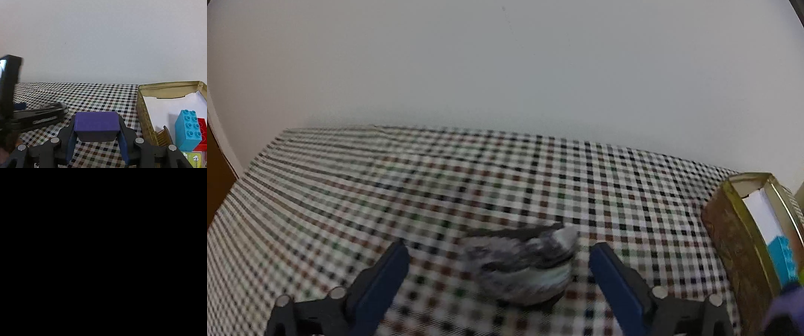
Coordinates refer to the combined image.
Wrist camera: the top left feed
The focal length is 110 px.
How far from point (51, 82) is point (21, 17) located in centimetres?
25.5

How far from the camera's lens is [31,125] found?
0.118 m

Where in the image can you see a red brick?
(204, 134)

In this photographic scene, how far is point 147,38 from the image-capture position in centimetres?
23.8

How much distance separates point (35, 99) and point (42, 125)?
181 mm

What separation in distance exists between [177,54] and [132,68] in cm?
12.8

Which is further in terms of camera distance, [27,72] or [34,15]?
[27,72]

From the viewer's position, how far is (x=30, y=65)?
343mm

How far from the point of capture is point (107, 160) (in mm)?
138

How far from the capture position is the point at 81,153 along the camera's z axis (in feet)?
0.490

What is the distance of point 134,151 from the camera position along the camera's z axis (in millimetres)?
69

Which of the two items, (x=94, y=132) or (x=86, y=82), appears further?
(x=86, y=82)

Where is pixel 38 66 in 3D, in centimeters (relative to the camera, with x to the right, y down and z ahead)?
(-21.4, -5.9, 33.7)

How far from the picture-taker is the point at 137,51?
0.849 feet

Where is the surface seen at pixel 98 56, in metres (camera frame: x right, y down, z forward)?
(-0.012, -0.069, 0.283)

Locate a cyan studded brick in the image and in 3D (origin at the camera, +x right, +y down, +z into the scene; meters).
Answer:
[187,132], at (0.113, 0.062, 0.112)

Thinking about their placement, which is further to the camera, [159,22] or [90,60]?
[90,60]

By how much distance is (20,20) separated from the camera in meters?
0.260

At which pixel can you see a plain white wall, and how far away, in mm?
[95, 36], 256 mm

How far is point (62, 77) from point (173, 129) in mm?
320
